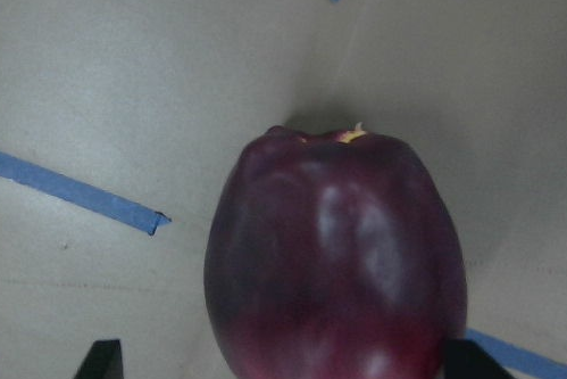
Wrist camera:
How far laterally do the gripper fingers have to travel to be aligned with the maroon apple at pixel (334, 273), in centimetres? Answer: Right by 1.2 cm
